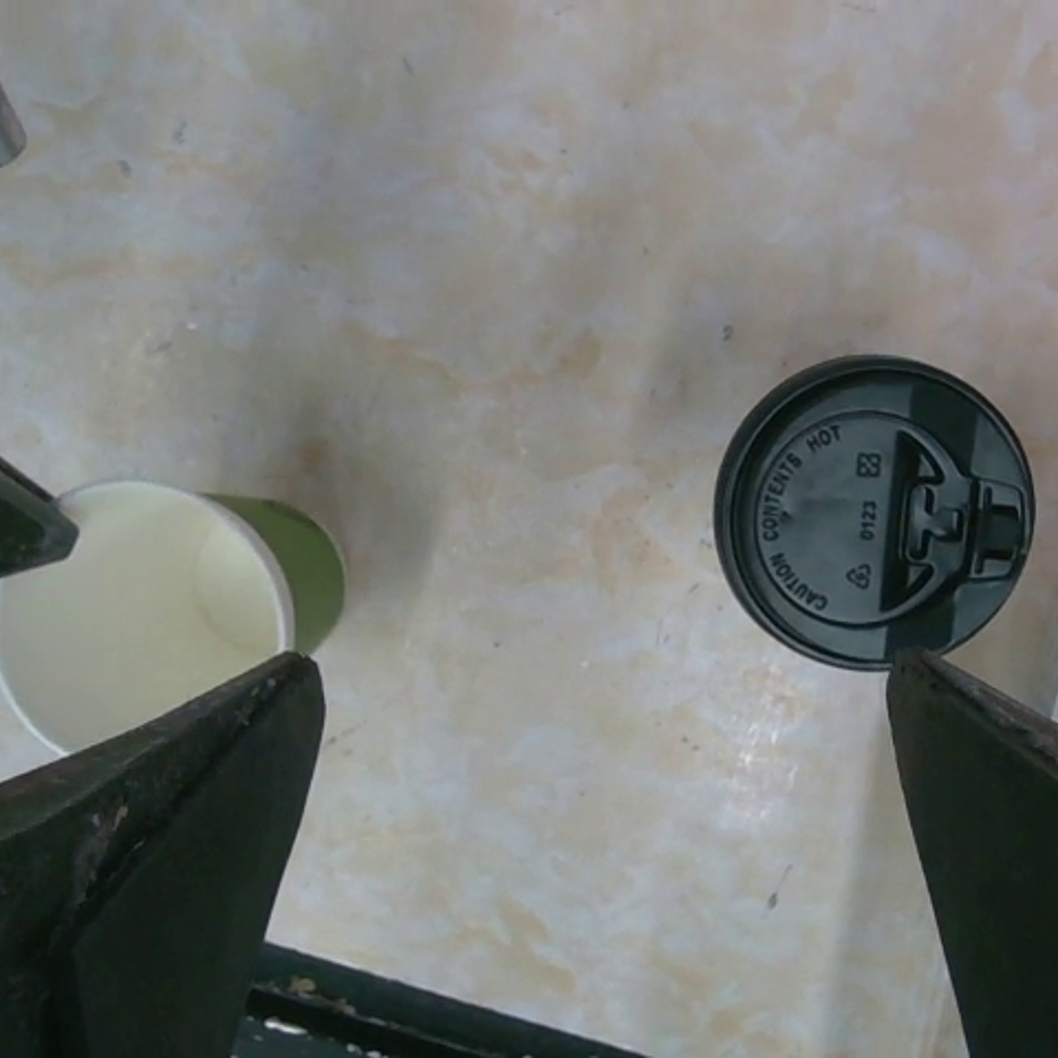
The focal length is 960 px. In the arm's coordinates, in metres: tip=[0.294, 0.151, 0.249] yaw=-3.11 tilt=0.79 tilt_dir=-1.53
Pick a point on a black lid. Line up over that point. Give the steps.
Black lid: at (871, 505)
Spot straight below the gripper: (616, 541)
Offset right in the picture ≈ 0.071 m
Offset up in the picture ≈ 0.020 m
Picture right, in the arm's axes = (cos(yaw), sin(yaw)) = (cos(-3.11), sin(-3.11)) = (-1.000, -0.032)
Picture up, in the arm's axes = (-sin(yaw), cos(yaw)) = (0.032, -1.000)
Move = offset right × picture right + offset up × picture up = 0.071 × (-1.000, -0.032) + 0.020 × (0.032, -1.000) = (-0.070, -0.022) m
Goal = tip + move = (0.294, 0.151) + (-0.070, -0.022) = (0.224, 0.129) m
Distance to move = √((-0.070)² + (-0.022)²) = 0.073 m
Already lined up (within 0.02 m)? 0.073 ≥ 0.02, so no
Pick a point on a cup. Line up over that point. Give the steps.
Cup: at (144, 649)
Spot straight below the gripper: (616, 541)
Offset right in the picture ≈ -0.154 m
Offset up in the picture ≈ -0.031 m
Picture right, in the arm's axes = (cos(yaw), sin(yaw)) = (cos(-3.11), sin(-3.11)) = (-1.000, -0.032)
Picture up, in the arm's axes = (-sin(yaw), cos(yaw)) = (0.032, -1.000)
Move = offset right × picture right + offset up × picture up = -0.154 × (-1.000, -0.032) + (-0.031) × (0.032, -1.000) = (0.153, 0.036) m
Goal = tip + move = (0.294, 0.151) + (0.153, 0.036) = (0.447, 0.187) m
Distance to move = √(0.153² + 0.036²) = 0.157 m
Already lined up (within 0.02 m)? 0.157 ≥ 0.02, so no
